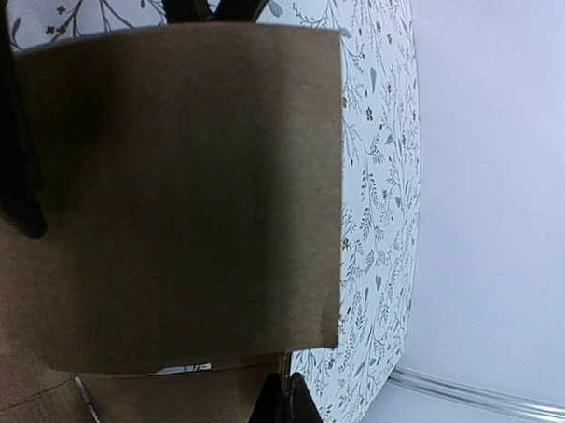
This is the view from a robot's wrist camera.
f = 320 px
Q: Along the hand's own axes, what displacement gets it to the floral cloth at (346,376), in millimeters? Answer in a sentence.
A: Shift 86 mm to the right, 253 mm down and 193 mm forward.
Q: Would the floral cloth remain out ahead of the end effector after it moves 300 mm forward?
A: No
